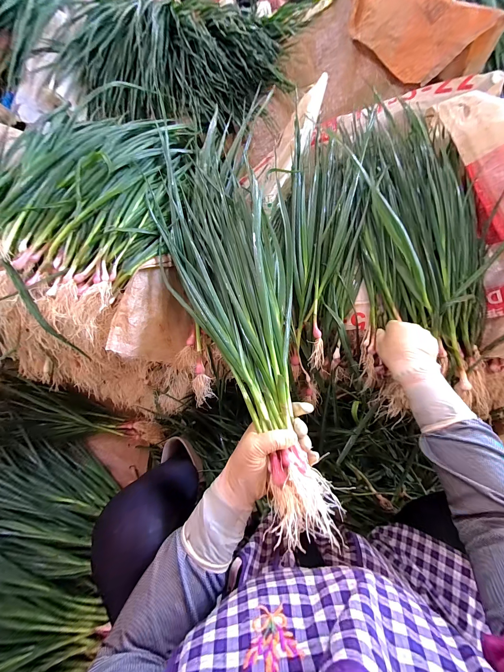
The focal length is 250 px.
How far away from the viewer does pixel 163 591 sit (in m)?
0.262

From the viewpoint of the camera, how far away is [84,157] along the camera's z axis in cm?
44.2

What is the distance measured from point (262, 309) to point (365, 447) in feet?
1.508

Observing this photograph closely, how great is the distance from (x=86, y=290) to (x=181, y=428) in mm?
413

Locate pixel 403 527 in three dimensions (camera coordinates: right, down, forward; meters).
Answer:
(0.266, 0.336, 0.438)

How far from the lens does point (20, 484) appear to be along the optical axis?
24.08 inches

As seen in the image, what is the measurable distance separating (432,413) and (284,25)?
37.43 inches

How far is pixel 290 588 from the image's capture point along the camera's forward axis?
24.4 cm

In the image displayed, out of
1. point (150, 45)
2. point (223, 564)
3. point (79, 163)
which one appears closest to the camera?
point (223, 564)

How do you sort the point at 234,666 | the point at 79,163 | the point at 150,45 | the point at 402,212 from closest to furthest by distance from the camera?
the point at 234,666 < the point at 79,163 < the point at 402,212 < the point at 150,45

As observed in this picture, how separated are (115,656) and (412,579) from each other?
40.0 cm

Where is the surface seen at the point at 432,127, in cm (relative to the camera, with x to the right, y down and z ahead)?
(34.6, -40.1, 47.8)

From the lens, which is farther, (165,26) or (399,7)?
(165,26)

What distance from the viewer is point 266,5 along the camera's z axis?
1.046 meters

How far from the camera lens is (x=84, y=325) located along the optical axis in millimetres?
391

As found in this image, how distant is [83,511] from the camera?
0.600m

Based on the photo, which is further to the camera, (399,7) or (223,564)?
(399,7)

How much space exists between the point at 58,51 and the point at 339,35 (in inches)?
30.81

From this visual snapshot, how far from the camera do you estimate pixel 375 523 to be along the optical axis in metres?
0.493

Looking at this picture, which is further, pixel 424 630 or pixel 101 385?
pixel 101 385

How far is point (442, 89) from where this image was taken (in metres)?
0.523

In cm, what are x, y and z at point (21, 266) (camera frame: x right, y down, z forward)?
(-35.6, -10.7, 38.5)

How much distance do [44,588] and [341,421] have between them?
0.741 m
